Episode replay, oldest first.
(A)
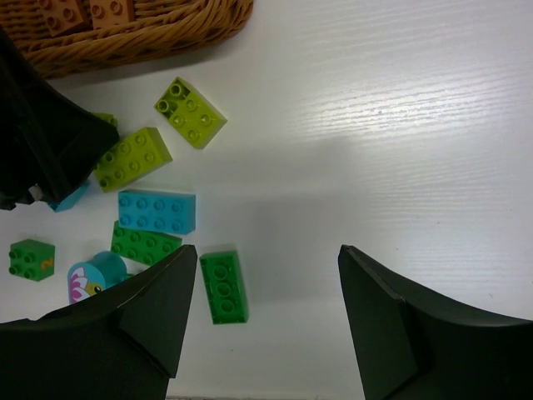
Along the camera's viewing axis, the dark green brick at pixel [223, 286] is 11 inches out.
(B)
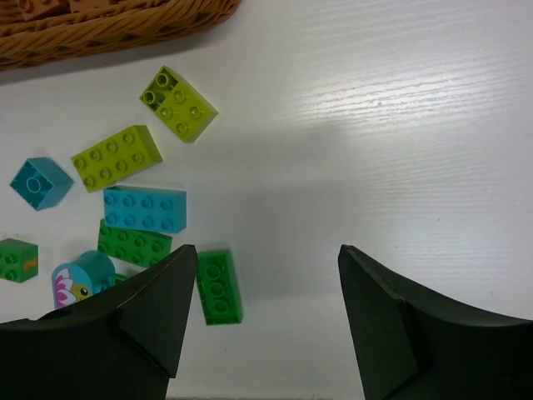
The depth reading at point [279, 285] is 11 inches.
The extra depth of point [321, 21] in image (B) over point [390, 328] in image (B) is 5 inches.
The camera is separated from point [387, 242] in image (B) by 10 inches.
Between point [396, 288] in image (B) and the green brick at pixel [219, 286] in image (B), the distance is 8 inches.
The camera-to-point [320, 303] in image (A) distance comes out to 11 inches.
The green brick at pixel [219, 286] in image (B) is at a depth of 11 inches.
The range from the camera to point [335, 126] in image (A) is 10 inches.
